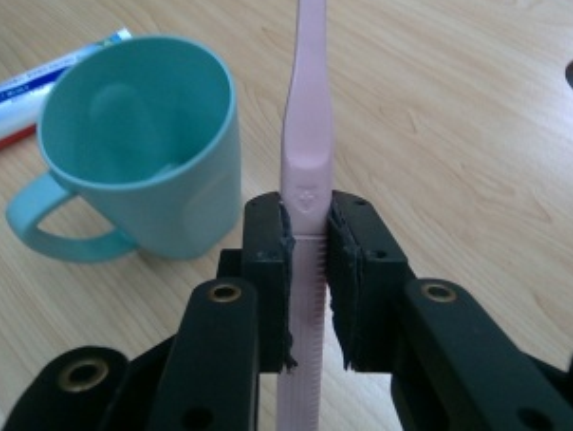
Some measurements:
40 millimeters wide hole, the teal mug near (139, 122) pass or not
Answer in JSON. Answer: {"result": false}
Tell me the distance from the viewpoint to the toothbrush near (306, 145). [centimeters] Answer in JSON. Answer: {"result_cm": 9.6}
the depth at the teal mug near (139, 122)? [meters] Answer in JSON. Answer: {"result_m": 0.238}
